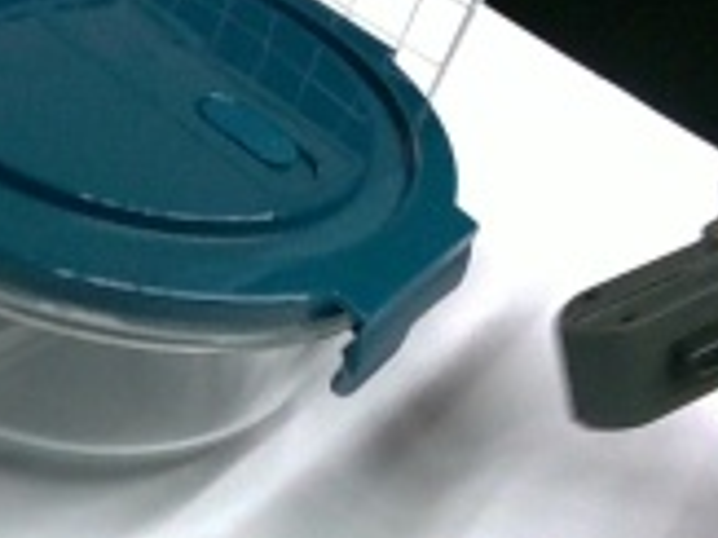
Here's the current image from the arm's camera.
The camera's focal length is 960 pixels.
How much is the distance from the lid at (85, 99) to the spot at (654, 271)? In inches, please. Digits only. 4.9
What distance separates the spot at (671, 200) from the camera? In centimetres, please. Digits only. 45.6
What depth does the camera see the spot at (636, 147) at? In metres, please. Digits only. 0.484
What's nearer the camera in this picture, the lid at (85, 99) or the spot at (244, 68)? lid at (85, 99)
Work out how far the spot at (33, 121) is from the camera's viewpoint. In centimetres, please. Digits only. 18.6
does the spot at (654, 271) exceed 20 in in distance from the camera No.
